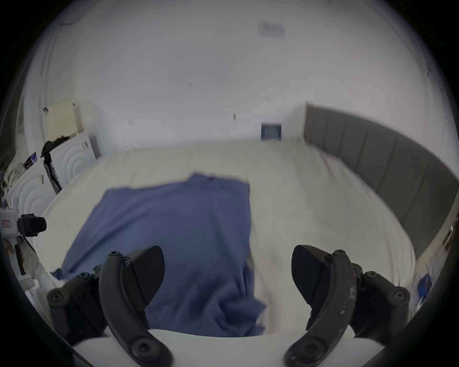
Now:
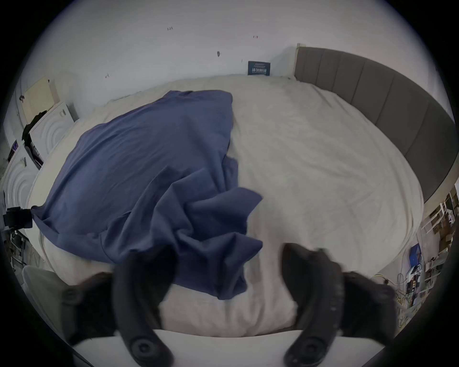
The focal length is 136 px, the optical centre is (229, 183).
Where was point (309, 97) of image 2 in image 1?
[317, 174]
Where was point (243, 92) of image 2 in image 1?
[258, 176]
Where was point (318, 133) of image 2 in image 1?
[320, 227]
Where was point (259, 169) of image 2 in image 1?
[268, 273]
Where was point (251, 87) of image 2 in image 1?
[265, 167]
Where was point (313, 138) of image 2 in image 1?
[315, 234]
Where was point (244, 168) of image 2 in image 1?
[258, 273]
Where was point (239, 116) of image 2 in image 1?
[256, 215]
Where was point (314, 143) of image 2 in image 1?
[314, 241]
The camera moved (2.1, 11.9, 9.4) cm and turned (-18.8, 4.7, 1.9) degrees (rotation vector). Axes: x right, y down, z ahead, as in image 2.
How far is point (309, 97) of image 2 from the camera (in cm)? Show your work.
Same point in image 1: (317, 174)
Lens distortion: too large to triangulate
Depth: about 39.8 cm
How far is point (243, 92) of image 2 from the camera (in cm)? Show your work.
Same point in image 1: (258, 176)
Lens distortion: too large to triangulate
Depth: about 40.7 cm
